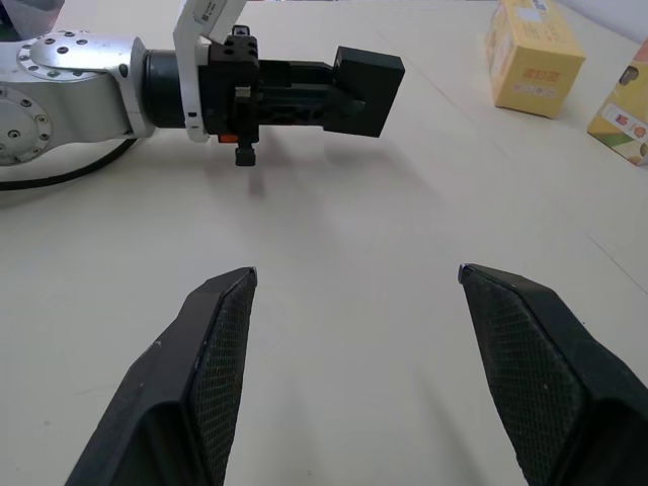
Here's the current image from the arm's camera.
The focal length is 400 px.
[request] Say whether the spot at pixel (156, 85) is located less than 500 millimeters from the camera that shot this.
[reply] Yes
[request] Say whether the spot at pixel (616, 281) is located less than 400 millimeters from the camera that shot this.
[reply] Yes
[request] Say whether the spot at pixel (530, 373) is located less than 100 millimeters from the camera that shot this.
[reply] Yes
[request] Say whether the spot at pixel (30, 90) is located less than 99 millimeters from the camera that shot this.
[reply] No
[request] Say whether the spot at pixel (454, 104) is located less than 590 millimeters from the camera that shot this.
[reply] Yes
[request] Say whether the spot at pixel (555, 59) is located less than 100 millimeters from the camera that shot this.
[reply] No
